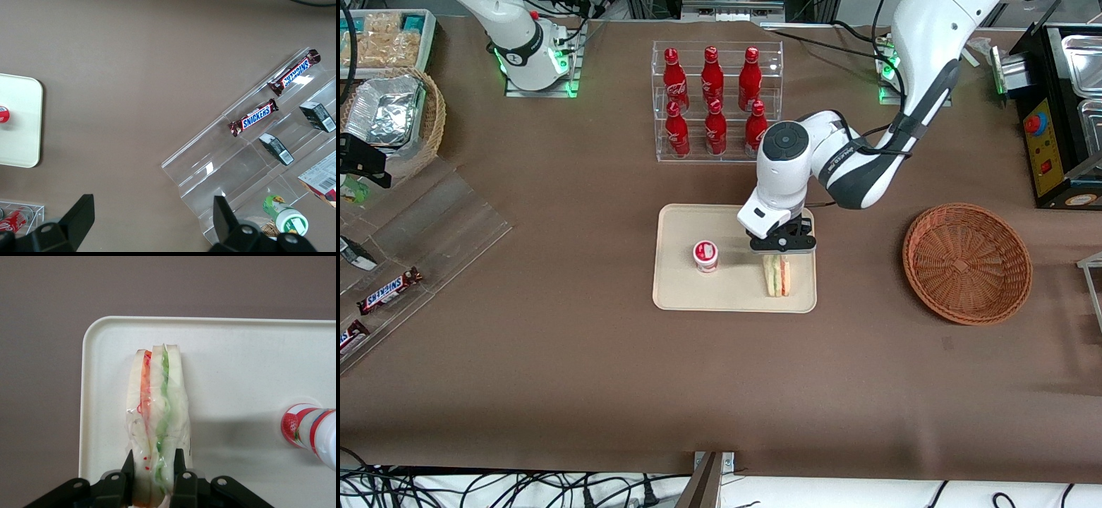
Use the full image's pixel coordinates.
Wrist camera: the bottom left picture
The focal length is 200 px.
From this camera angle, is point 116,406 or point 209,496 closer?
point 209,496

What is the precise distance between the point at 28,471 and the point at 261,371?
12.20 inches

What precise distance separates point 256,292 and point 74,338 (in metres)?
0.225

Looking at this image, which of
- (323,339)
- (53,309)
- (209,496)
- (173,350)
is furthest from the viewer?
(53,309)

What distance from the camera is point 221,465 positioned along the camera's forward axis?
0.236 m

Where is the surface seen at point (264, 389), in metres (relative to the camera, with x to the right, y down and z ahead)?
(0.109, 0.005, 0.233)

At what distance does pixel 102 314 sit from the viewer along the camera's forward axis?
0.248m

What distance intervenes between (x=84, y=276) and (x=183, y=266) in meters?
0.121

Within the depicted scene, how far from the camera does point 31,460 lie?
25.4cm

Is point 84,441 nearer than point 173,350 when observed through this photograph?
No

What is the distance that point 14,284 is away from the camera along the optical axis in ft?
0.832

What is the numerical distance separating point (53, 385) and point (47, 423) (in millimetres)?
47

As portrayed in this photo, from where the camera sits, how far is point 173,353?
173 mm

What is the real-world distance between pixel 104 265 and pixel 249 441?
0.273 m

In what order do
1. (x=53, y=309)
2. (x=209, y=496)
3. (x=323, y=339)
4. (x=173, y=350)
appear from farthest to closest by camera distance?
(x=53, y=309)
(x=323, y=339)
(x=173, y=350)
(x=209, y=496)

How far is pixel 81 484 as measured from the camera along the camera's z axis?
99 millimetres

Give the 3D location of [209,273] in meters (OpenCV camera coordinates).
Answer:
(0.047, -0.132, 0.239)

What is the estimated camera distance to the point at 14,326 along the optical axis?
0.254 meters

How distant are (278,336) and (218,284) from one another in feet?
0.301

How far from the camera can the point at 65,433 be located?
0.252 meters

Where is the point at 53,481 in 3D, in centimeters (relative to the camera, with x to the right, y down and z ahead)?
(-14.5, 12.1, 25.3)

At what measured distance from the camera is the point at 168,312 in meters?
0.243
